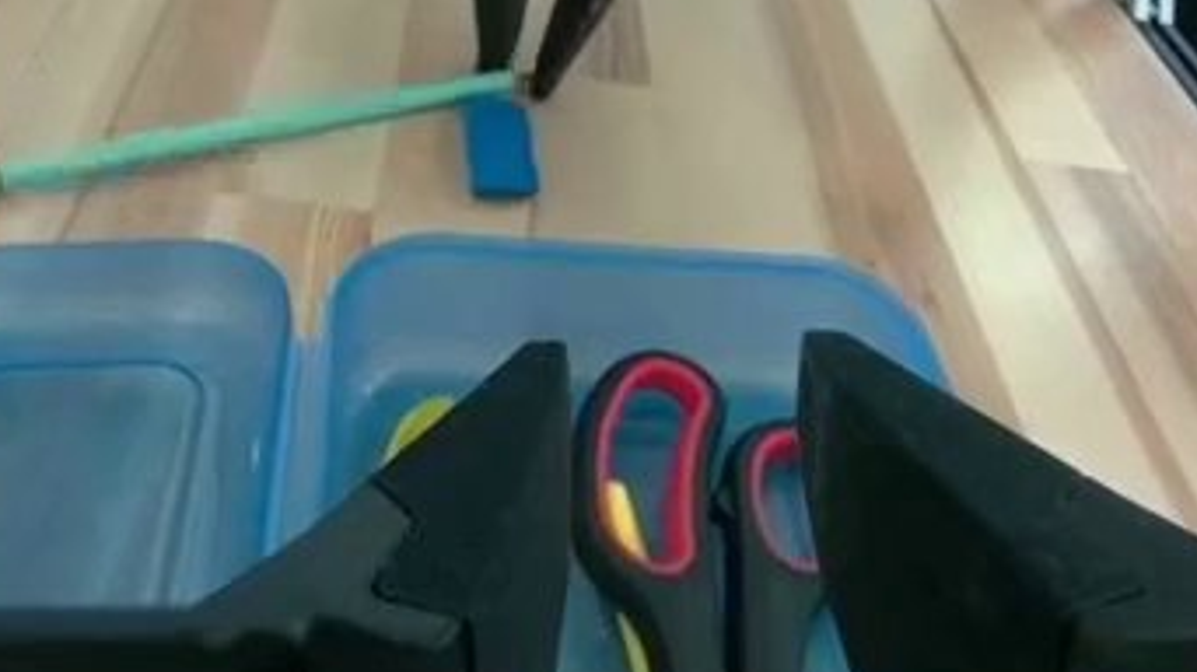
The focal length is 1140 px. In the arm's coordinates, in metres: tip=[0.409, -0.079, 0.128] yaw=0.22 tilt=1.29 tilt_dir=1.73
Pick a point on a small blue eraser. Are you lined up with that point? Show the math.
Small blue eraser: pixel (491, 120)
Spot straight below the gripper: below the image
Gap right in the image: about -0.015 m
Gap up in the image: about 0.221 m
Image right, in the arm's axes = (cos(yaw), sin(yaw)) = (cos(0.22), sin(0.22)) = (0.976, 0.218)
Image up, in the arm's axes = (-sin(yaw), cos(yaw)) = (-0.218, 0.976)
Move = gap right * image right + gap up * image up = -0.015 * (0.976, 0.218) + 0.221 * (-0.218, 0.976) = (-0.063, 0.212) m
New position = tip + move = (0.409, -0.079) + (-0.063, 0.212) = (0.346, 0.133) m
Distance to move = sqrt((-0.063)^2 + 0.212^2) = 0.221 m
Lined up (within 0.02 m)? 0.221 >= 0.02, so no
